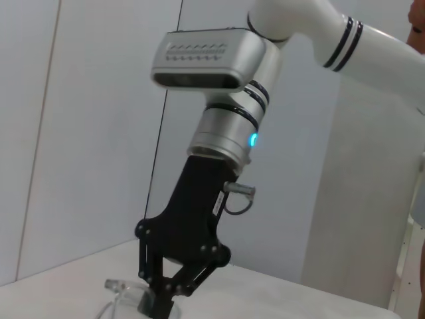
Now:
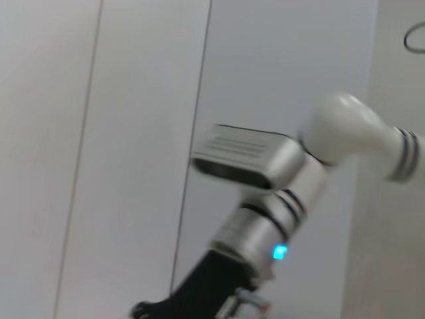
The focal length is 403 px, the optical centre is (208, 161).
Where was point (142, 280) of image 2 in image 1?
[113, 219]
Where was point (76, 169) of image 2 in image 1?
[42, 101]
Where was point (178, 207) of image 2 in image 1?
[151, 149]
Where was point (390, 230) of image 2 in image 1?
[359, 181]
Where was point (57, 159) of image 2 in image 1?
[21, 88]
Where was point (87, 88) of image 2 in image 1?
[54, 14]
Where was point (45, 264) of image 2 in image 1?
[11, 197]
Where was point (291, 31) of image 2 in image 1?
out of view
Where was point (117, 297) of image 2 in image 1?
[88, 234]
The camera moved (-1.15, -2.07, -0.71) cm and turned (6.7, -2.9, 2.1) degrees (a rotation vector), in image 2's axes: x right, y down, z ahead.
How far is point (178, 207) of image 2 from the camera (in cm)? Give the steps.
Same point in image 1: (151, 149)
Lens distortion: small
Without the rotation = (151, 149) rotated by (-6.7, 2.9, -2.1) degrees = (172, 198)
Parallax in y = 198 − 207 = -9 px, too small to triangulate
Depth by eye ≈ 94.6 cm
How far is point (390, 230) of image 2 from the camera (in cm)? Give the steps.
Same point in image 1: (359, 181)
Lens distortion: small
Without the rotation = (359, 181) rotated by (-6.7, 2.9, -2.1) degrees = (386, 224)
Parallax in y = 224 − 230 = -6 px, too small to triangulate
Depth by eye ≈ 160.7 cm
